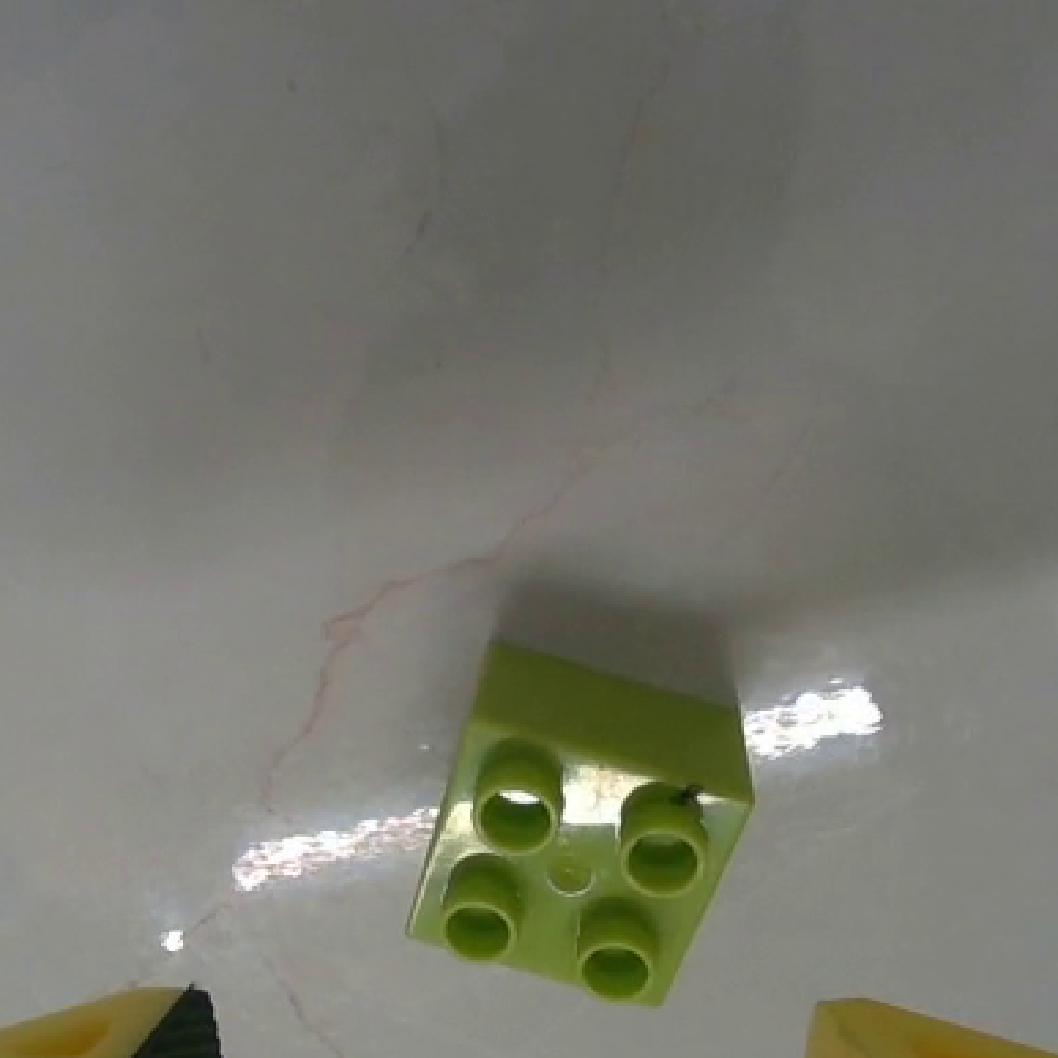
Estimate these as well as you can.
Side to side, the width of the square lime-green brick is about three centimetres.
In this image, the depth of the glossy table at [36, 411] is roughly twelve centimetres.
